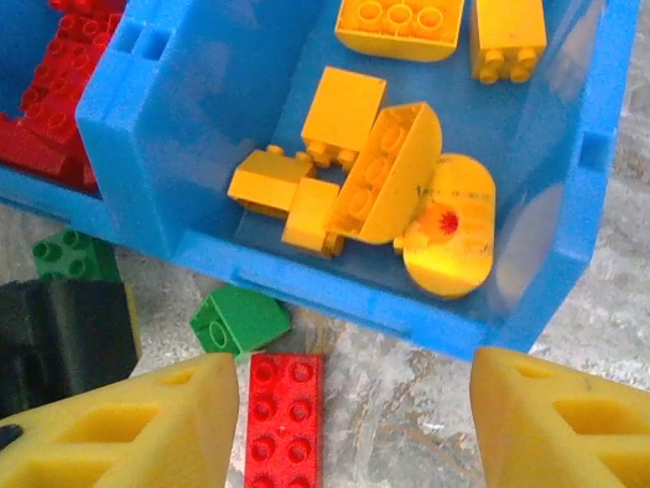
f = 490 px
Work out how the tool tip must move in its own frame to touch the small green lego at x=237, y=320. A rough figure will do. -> 0.05 m to the left, 0.07 m down, 0.10 m forward
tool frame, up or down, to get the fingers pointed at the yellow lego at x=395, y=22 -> up
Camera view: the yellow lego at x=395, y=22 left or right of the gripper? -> right
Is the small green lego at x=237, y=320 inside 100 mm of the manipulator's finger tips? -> no
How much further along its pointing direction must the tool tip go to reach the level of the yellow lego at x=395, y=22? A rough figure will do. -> 0.19 m
